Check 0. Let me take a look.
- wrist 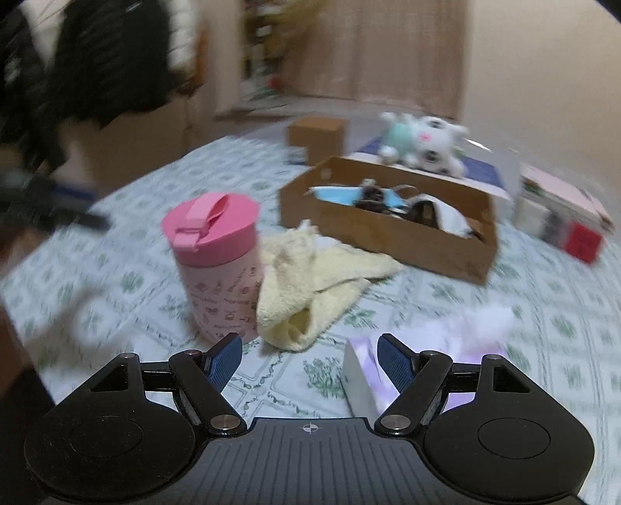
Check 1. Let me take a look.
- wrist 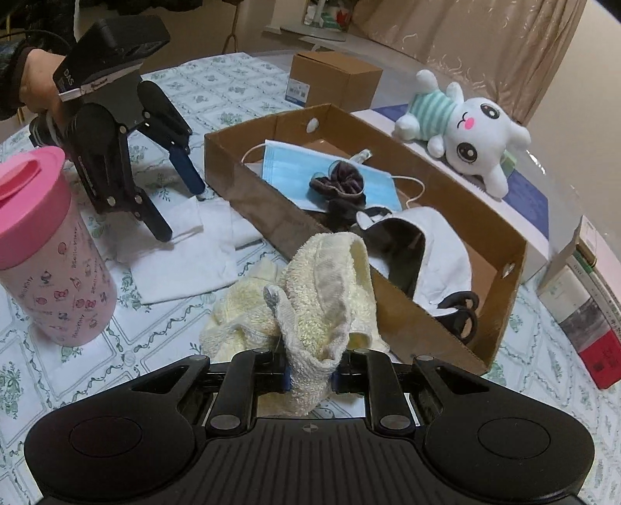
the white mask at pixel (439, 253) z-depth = 253mm
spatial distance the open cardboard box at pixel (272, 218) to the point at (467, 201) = 245mm
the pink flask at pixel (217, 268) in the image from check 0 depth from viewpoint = 234mm
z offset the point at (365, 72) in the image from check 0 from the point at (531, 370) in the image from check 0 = 1504mm
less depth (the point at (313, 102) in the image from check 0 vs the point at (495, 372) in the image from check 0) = the point at (495, 372) in the image from check 0
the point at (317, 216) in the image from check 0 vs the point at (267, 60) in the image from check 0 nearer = the point at (317, 216) in the image from check 0
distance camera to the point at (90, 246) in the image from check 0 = 427mm
